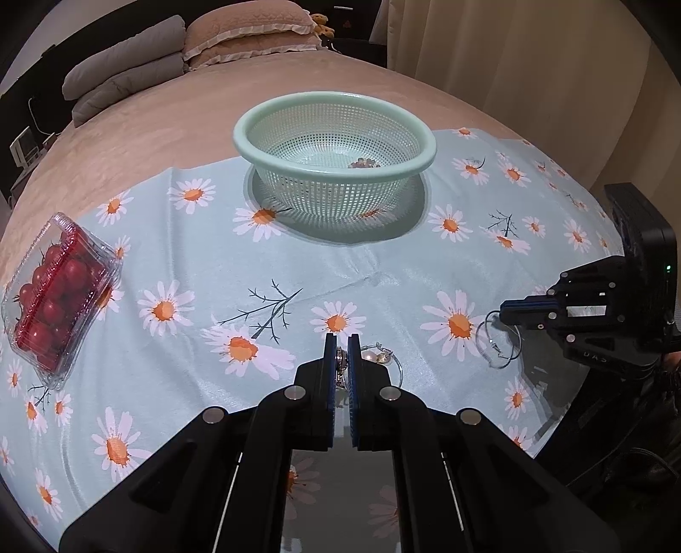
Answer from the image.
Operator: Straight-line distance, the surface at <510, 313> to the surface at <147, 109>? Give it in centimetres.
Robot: Best guess: 88.1 centimetres.
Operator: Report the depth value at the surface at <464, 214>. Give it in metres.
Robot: Estimated at 0.286 metres.
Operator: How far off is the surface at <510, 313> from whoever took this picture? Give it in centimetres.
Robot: I'd say 18.4 centimetres.
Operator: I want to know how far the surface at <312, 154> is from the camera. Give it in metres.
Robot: That's 0.319 metres.
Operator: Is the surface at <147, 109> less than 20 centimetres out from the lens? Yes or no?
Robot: No.
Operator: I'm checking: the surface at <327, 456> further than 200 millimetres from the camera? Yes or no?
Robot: No.
